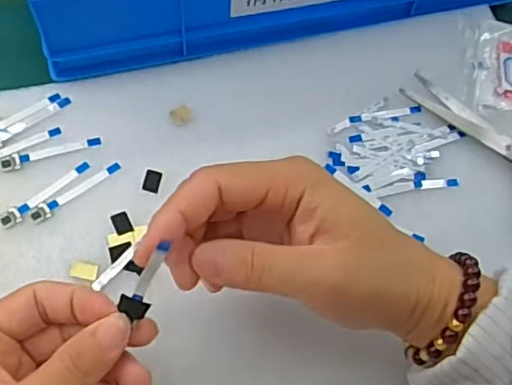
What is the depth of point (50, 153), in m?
0.366
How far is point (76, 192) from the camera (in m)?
0.358
